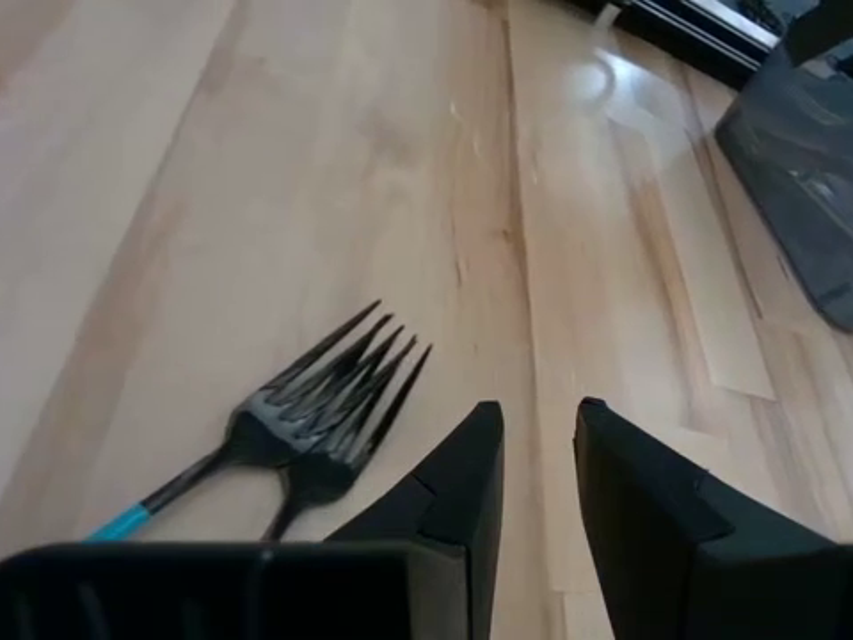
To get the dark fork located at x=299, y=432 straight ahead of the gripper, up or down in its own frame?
down
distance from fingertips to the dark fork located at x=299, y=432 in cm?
approx. 8.0cm
